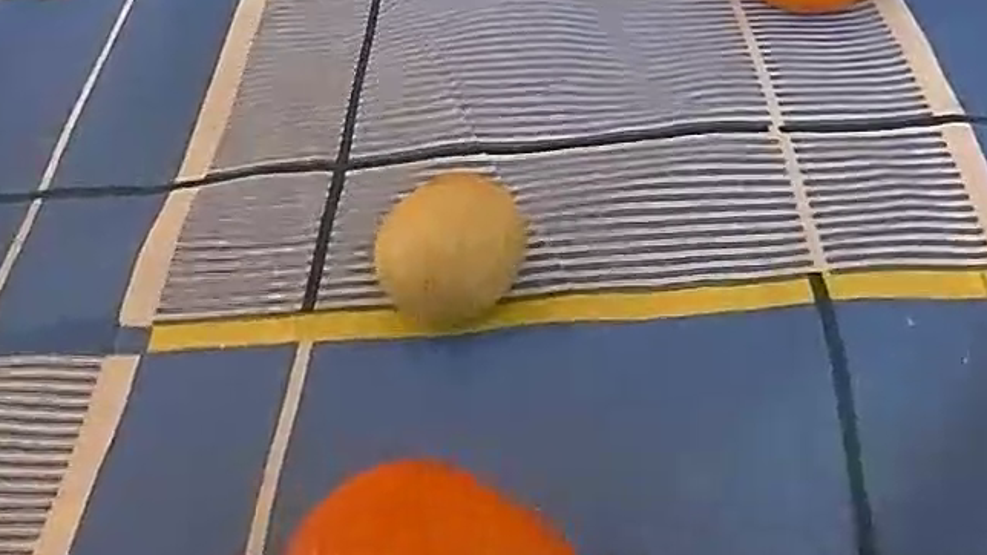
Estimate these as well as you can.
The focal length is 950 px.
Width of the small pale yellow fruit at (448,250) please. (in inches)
approx. 1.1 in
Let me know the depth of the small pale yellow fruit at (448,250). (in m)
approx. 0.159 m
